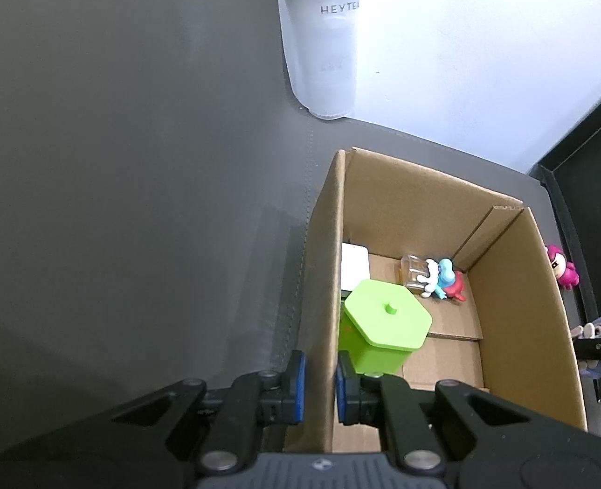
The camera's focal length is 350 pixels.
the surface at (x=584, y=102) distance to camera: 316 mm
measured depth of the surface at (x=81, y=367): 98 mm
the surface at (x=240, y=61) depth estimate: 222 mm
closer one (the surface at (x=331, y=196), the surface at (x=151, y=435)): the surface at (x=151, y=435)
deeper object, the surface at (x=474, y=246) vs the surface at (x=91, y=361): the surface at (x=474, y=246)
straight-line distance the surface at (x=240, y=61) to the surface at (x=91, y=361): 212 mm
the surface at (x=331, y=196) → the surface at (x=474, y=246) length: 152 mm
